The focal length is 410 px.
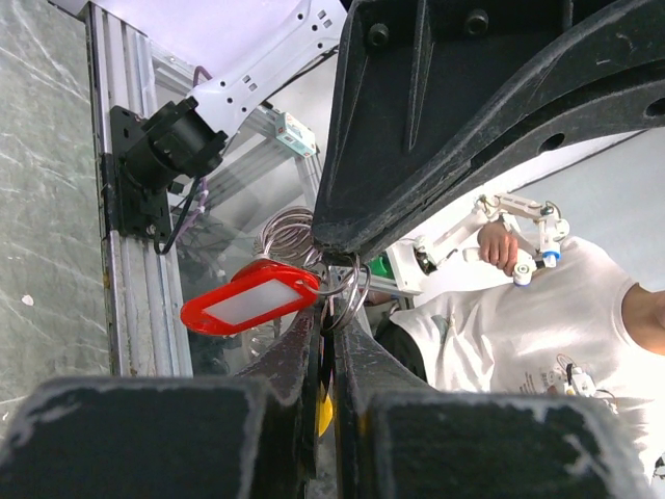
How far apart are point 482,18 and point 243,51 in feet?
2.437

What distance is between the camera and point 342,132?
0.120 m

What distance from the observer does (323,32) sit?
43.0 cm

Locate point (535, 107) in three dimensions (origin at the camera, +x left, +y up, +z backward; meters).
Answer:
(-0.055, 0.039, -0.109)

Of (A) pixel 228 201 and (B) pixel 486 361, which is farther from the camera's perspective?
(A) pixel 228 201

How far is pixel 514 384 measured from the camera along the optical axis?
39.98 inches

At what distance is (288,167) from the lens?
105.7cm

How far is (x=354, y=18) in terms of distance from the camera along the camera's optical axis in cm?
12.2

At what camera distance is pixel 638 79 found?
112mm

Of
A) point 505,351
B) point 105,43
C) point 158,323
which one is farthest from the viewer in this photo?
point 505,351

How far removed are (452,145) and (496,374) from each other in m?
1.071

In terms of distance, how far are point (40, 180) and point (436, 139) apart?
1.548 feet

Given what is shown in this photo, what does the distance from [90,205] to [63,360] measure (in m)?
0.182

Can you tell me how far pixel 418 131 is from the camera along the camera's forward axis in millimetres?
113

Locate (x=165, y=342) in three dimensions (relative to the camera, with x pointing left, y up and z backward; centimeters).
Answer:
(19.5, -10.6, -47.6)

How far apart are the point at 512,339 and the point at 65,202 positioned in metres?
0.980

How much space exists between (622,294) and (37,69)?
115.1 cm

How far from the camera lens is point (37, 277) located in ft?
1.284

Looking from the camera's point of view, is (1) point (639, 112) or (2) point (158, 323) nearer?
(1) point (639, 112)

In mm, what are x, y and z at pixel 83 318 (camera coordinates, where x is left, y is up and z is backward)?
(253, -68, -411)

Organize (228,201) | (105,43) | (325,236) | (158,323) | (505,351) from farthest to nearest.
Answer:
(228,201) > (505,351) > (105,43) > (158,323) > (325,236)

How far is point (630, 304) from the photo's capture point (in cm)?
90.3

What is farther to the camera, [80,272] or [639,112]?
[80,272]
